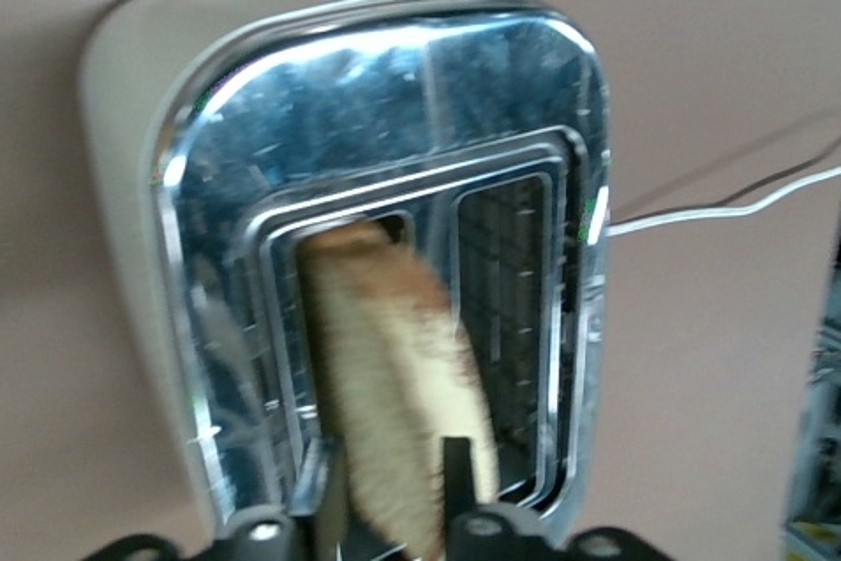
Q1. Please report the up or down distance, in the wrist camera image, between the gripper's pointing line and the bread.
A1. The up/down offset of the bread from the tool axis, in the end effector's frame, is 22 mm up.

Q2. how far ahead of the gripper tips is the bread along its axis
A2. Ignoring sideways offset, the bread is ahead of the fingertips along the approach axis by 22 mm.

